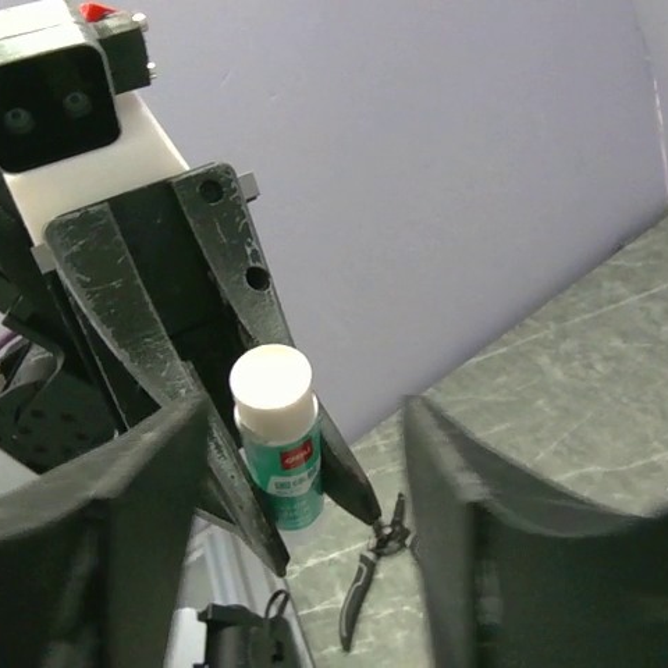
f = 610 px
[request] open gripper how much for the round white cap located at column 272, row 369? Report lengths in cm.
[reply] 1.8 cm.
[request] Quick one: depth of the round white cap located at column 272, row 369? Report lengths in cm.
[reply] 14.8 cm.
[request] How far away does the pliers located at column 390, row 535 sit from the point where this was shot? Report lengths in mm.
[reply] 659 mm.
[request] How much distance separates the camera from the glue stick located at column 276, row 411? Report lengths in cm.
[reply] 14.1 cm.
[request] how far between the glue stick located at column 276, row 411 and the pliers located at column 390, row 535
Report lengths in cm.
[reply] 56.3 cm.
